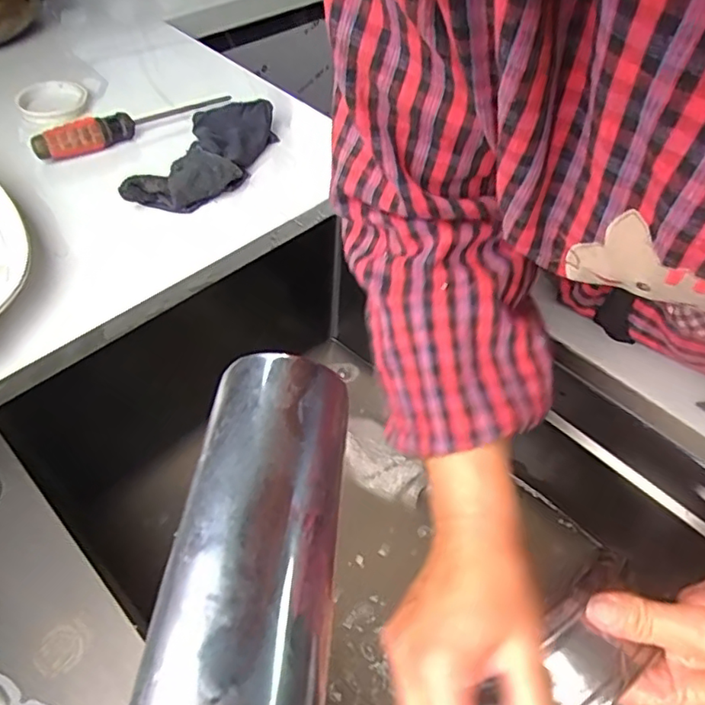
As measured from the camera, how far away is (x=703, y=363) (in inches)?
15.93

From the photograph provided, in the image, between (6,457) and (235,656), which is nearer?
(235,656)

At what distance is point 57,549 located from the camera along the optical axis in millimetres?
356

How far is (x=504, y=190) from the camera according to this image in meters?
0.283

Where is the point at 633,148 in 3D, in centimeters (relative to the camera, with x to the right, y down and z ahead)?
(11.0, -8.0, 22.8)

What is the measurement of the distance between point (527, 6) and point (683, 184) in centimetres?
8.7

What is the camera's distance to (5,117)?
80.6 cm

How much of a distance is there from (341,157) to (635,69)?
0.186 metres

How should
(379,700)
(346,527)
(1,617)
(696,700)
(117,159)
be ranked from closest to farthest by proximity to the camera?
(696,700)
(1,617)
(379,700)
(346,527)
(117,159)

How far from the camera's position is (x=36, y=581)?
344 mm

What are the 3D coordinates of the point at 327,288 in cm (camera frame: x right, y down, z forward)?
(-2.8, -7.1, 63.7)

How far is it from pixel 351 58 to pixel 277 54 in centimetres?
88.6

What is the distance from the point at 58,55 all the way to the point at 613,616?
1.063m

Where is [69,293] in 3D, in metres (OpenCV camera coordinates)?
(-0.252, -0.052, 0.506)

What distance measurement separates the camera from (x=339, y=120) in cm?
34.9

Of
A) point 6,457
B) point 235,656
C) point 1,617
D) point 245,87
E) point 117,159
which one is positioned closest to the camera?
point 235,656

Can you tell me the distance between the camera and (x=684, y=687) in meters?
0.306

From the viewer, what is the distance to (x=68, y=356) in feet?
1.474

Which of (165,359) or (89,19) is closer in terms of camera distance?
(165,359)

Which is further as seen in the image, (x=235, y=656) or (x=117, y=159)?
(x=117, y=159)

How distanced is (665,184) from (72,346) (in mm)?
418

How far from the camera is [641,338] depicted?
428 millimetres

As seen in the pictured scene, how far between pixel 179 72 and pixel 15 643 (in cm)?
112.0
